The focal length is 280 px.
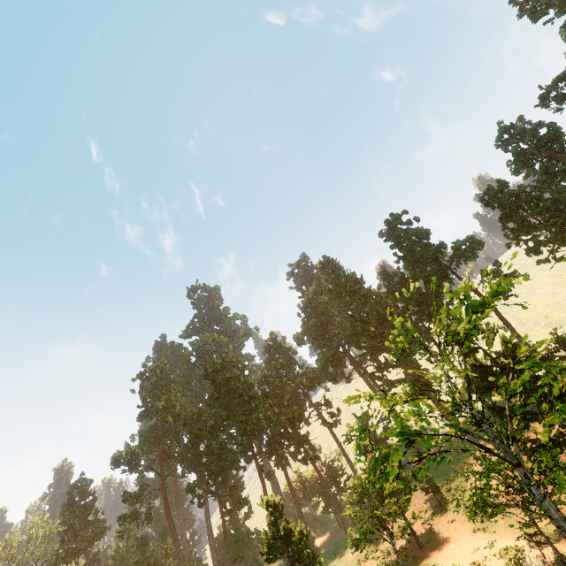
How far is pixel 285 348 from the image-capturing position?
177 ft

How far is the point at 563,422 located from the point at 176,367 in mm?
73834

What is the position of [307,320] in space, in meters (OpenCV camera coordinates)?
(4.46, 6.89, 51.91)

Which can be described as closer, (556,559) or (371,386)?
(556,559)

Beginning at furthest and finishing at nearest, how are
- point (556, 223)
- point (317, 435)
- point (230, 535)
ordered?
1. point (317, 435)
2. point (230, 535)
3. point (556, 223)

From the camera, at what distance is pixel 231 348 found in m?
62.3

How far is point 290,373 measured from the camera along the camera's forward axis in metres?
48.3

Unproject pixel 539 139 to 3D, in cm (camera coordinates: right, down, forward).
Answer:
(3277, -1833, 3609)

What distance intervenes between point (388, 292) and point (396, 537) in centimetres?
3059

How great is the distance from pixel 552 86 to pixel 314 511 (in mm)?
70570

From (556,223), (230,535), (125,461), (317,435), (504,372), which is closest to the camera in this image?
(504,372)

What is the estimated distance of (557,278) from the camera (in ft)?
212

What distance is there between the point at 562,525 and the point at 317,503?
55.7 meters

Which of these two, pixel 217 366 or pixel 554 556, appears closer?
pixel 554 556

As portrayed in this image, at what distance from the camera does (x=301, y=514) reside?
1572 inches

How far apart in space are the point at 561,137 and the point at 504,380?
41300 mm

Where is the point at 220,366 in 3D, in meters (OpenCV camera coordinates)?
(-10.45, 14.01, 47.44)

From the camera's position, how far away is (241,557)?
45.4 m

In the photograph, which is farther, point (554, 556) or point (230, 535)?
point (230, 535)

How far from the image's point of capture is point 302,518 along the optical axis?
3959 centimetres

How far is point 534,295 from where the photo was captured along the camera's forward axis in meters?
62.2

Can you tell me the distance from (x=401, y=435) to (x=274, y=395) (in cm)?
3672

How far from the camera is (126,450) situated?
4241cm
